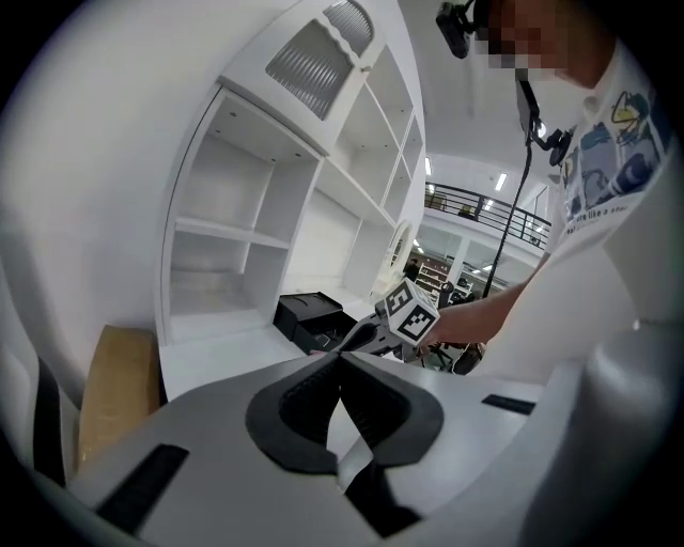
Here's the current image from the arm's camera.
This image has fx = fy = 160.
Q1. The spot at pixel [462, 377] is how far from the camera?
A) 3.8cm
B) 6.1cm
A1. B

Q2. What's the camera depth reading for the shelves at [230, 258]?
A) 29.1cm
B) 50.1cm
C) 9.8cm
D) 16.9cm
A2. B

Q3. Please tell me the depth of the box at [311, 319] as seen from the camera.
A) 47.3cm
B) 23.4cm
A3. A

